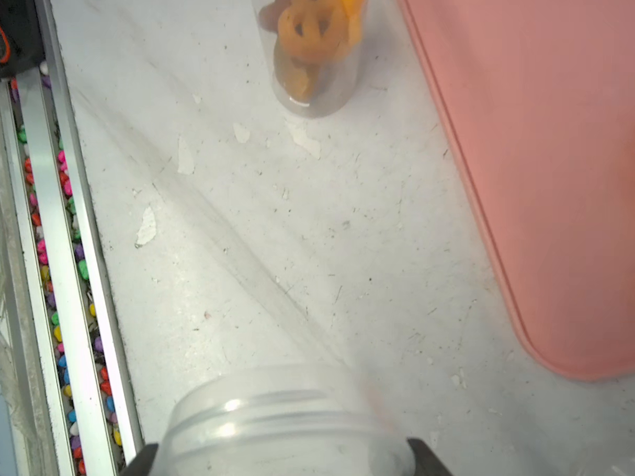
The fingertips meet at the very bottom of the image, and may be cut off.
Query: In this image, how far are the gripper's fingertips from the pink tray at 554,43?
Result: approx. 0.303 m
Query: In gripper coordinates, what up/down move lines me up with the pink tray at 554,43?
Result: up by 0.105 m
